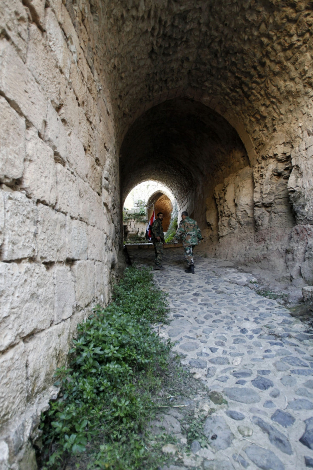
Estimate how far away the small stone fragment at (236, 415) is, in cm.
176.4
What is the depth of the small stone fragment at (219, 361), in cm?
248.4
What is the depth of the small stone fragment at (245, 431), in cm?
161.9
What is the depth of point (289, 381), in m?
2.12
